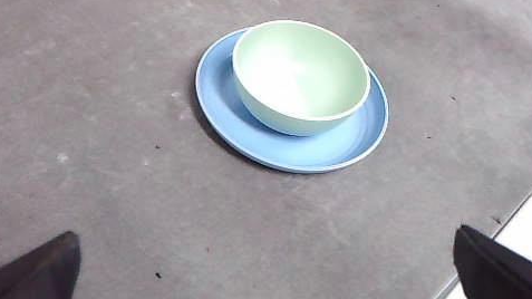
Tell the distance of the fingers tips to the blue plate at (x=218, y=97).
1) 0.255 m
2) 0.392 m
2) 0.392 m
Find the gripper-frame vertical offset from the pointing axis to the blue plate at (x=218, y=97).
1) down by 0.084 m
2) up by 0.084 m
1) down by 0.084 m
